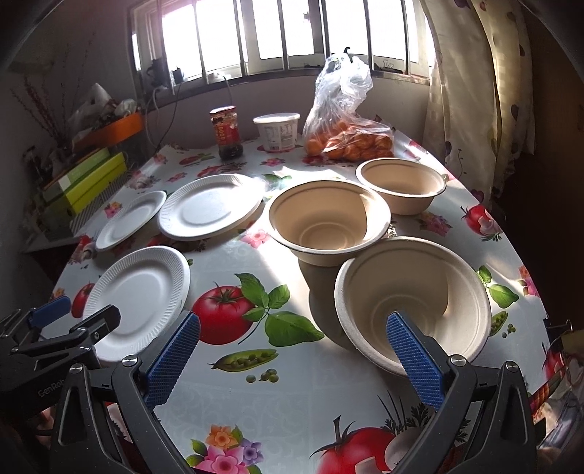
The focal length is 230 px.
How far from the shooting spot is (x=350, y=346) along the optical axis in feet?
0.553

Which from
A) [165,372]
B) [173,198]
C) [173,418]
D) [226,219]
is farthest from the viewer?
[173,198]

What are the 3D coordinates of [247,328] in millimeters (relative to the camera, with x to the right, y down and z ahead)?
(-40, 73, 190)

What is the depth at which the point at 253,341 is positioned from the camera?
7.08 inches

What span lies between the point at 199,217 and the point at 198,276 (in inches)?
4.80

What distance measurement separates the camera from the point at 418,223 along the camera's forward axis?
0.902ft

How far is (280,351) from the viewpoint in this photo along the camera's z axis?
6.77 inches

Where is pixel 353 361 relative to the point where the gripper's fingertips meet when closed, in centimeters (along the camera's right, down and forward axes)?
(4.8, 5.5, 2.9)

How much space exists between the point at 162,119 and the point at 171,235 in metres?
0.648

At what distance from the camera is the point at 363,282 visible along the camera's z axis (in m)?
0.182

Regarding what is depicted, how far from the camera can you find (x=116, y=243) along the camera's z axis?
0.282 meters

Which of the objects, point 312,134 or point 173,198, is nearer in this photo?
point 173,198

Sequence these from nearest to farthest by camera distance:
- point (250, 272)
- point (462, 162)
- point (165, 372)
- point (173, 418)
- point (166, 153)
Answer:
point (165, 372) → point (173, 418) → point (250, 272) → point (462, 162) → point (166, 153)

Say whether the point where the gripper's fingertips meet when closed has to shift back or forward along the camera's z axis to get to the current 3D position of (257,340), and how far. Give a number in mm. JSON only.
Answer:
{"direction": "forward", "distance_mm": 52}

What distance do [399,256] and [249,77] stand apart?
72.6cm

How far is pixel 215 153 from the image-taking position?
0.608 metres

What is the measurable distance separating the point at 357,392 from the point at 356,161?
43.4 centimetres

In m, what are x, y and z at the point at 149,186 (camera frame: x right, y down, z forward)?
(-0.372, -0.159, 0.485)

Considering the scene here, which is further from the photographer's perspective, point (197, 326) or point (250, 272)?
point (250, 272)

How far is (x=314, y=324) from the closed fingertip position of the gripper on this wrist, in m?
0.069

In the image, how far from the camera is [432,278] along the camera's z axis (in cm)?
18.2

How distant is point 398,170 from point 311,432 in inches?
14.34

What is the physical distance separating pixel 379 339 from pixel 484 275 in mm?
165

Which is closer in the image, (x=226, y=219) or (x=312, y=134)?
(x=226, y=219)

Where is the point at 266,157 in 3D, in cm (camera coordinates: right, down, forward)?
(-6.1, -21.8, 50.7)

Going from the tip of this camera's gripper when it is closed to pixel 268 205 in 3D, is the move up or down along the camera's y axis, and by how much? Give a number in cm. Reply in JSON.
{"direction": "up", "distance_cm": 8.2}

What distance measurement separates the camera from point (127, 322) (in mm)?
195
